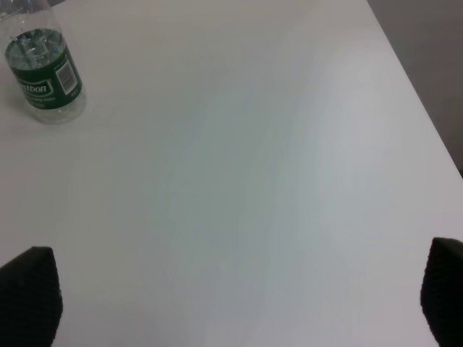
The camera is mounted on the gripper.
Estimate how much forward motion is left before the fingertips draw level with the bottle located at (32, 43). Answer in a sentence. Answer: In the gripper's forward direction, the gap from the tips to the bottle located at (32, 43) measures 31 centimeters.
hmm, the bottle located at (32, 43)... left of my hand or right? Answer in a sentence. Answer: Horizontally, the bottle located at (32, 43) is offset from the gripper to the left.
